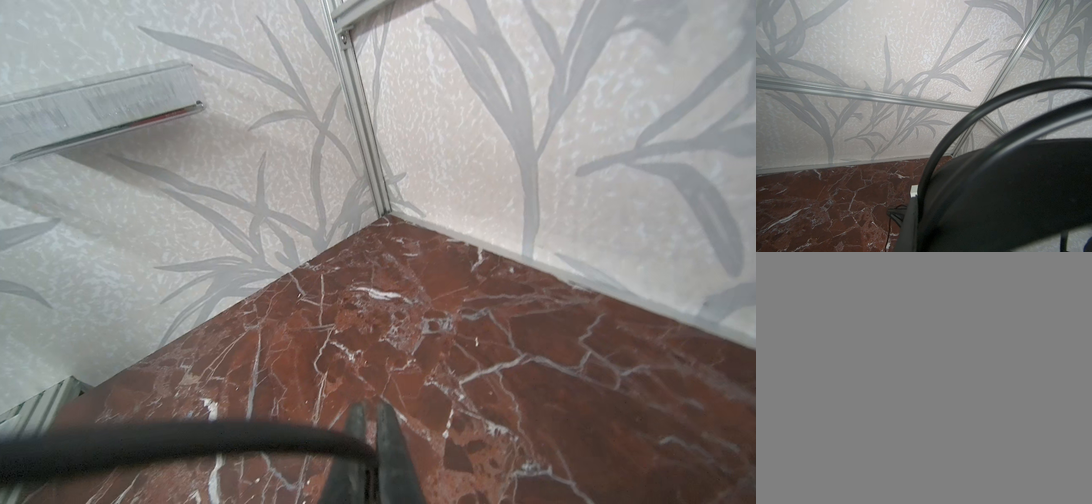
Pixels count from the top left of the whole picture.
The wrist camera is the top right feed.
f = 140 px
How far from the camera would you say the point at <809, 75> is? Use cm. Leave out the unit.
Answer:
46.6
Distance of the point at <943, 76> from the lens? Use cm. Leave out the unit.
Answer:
67.6
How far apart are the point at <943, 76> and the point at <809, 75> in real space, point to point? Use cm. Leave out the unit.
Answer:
52.3
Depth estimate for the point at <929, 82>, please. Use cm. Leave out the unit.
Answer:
66.6
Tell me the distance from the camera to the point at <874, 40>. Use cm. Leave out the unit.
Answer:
47.9
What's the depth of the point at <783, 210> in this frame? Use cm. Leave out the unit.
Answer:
50.8
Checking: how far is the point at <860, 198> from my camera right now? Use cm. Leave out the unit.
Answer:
62.9
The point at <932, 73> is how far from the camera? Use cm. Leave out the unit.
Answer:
64.2
